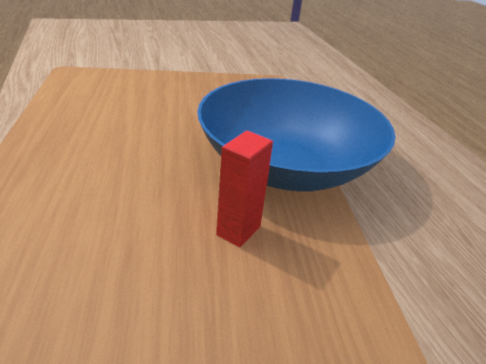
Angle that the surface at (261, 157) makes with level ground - 89 deg
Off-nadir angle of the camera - 54 deg
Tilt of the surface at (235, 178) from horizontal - 90 deg
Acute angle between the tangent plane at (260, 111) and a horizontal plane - 49 deg
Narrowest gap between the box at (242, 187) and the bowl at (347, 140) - 0.8 centimeters
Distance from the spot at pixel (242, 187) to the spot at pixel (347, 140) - 18.0 centimeters
